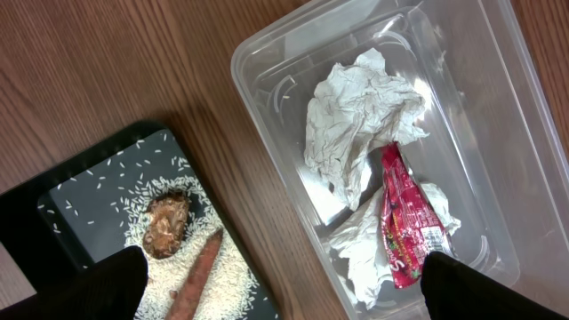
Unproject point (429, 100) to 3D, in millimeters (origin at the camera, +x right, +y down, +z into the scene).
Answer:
(151, -63, 300)

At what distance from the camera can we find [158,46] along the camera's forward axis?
0.284m

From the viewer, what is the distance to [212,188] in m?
0.304

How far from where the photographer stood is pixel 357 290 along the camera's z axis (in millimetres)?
298

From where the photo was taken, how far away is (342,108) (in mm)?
282

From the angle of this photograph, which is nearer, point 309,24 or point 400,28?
point 309,24

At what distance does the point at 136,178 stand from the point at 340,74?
0.749 feet

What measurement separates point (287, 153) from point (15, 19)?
293 mm

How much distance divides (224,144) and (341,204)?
138 millimetres

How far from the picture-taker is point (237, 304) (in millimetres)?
315

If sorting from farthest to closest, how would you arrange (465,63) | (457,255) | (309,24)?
(457,255) → (465,63) → (309,24)

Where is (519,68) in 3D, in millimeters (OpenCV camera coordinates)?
(168, -67, 205)

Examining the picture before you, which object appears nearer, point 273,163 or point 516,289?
point 273,163

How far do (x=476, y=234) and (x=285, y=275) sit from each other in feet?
0.711

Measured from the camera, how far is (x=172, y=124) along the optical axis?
0.293 metres

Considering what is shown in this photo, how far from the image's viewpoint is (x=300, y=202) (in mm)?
307

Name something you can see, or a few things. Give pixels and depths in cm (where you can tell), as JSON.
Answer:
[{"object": "red wrapper", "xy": [404, 223], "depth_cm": 27.2}, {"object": "clear tub", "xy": [267, 116]}, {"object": "black tray", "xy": [80, 213], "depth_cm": 29.9}, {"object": "brown stick", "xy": [200, 271], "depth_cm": 29.0}]

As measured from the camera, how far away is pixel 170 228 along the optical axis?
0.935 ft
